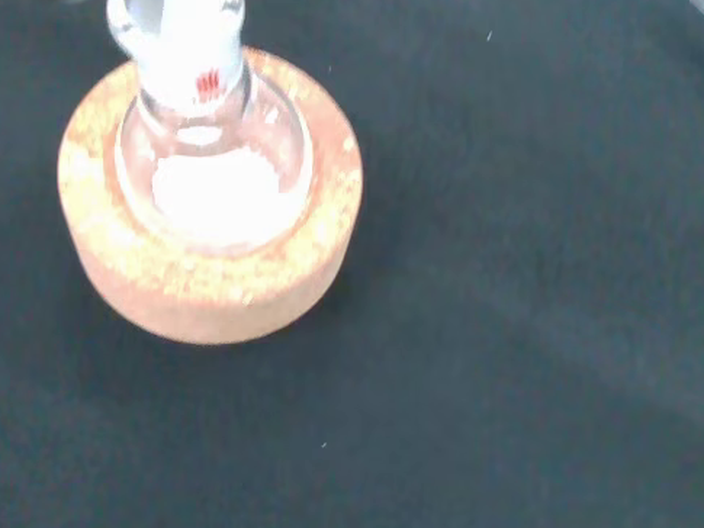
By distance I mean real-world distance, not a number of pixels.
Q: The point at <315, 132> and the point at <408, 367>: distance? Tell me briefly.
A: Approximately 0.072m.
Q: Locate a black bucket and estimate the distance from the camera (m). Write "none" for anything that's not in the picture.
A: none
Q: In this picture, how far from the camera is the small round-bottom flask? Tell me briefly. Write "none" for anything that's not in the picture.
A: Maybe 0.216m.
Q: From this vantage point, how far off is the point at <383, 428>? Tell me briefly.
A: Estimated at 0.247m.
